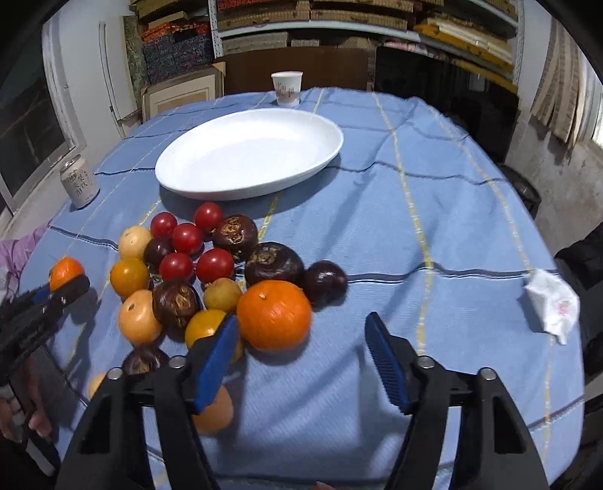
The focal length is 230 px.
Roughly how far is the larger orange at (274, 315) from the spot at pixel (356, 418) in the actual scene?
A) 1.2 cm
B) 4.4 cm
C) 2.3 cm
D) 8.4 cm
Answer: D)
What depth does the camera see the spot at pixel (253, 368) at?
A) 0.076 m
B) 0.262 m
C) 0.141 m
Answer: C)
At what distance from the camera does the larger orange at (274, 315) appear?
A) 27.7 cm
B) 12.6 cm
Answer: B)
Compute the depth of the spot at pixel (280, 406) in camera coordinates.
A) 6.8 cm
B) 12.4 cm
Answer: B)
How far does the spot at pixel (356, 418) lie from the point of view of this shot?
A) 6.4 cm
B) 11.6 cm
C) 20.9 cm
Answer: B)
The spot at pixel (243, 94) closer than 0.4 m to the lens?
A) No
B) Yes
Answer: A)
